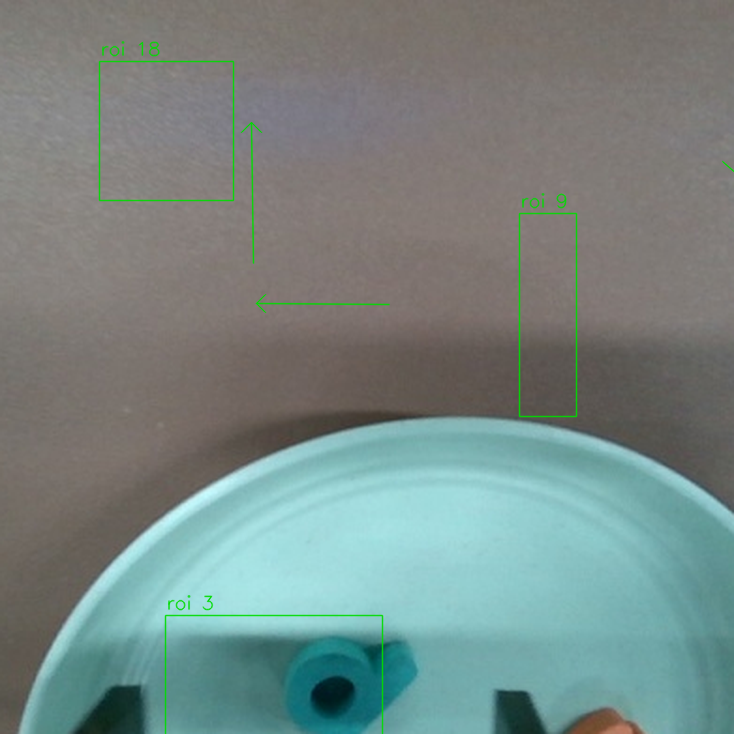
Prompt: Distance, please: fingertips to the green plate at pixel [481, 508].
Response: Approx. 60 mm

